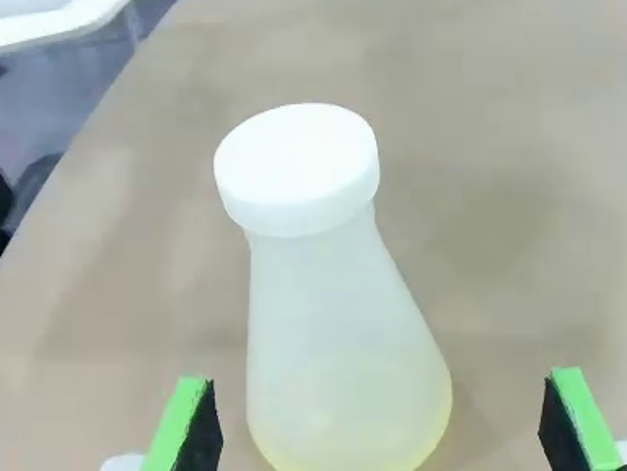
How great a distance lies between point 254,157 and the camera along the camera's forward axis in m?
0.182

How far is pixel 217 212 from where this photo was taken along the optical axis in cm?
42.5

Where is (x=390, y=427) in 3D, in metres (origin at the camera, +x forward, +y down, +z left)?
(0.239, 0.081, -0.031)

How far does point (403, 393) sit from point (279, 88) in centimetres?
36.8

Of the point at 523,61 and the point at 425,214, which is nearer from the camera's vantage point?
the point at 425,214

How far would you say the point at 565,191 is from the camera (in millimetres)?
386

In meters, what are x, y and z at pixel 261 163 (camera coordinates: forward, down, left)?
(0.179, -0.022, 0.016)

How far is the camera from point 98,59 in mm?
2880

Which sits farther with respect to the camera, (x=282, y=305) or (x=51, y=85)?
(x=51, y=85)

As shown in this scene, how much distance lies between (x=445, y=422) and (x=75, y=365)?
22.3 cm

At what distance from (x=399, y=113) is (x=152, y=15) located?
3020mm

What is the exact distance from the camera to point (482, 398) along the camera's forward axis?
11.37 inches

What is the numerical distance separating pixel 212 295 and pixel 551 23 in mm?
455

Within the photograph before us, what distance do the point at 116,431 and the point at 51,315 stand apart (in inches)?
4.39

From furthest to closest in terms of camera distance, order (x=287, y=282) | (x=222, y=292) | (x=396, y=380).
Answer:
(x=222, y=292) → (x=396, y=380) → (x=287, y=282)

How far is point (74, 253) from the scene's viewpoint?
0.416 meters

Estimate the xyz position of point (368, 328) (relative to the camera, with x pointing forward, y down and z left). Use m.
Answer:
(0.208, 0.033, -0.019)

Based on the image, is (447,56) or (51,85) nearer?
(447,56)

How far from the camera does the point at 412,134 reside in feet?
1.500

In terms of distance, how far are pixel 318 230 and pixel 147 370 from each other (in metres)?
0.205

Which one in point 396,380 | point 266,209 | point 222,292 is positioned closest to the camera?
point 266,209

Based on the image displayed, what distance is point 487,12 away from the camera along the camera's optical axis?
598mm

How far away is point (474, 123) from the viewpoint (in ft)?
1.501
